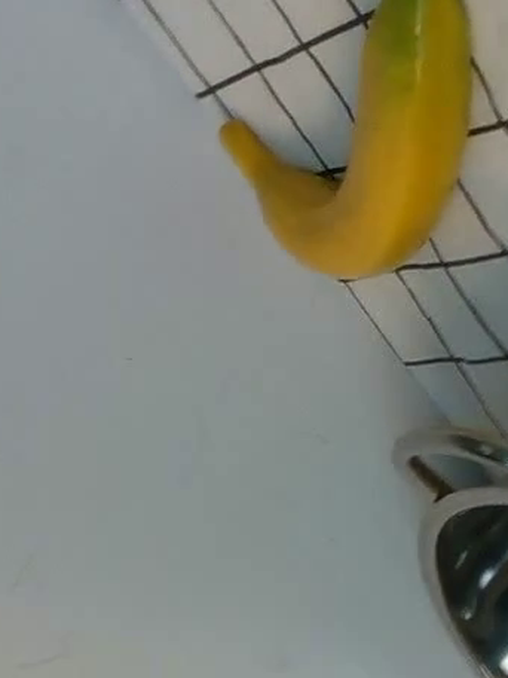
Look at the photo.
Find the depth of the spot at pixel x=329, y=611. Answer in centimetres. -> 58.5
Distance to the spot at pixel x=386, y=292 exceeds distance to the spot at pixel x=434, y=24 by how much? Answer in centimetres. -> 16.1
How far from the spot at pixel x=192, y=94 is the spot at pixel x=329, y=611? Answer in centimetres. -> 22.5
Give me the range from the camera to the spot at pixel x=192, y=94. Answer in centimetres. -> 57.4
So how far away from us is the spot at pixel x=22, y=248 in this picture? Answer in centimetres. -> 54.0
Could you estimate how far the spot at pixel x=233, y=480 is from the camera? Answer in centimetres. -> 57.1
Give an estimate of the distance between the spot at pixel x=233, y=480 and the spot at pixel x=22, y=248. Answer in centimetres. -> 12.6
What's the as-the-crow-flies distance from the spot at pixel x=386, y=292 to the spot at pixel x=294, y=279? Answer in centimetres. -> 4.5
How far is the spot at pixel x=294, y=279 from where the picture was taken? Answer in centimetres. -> 59.1
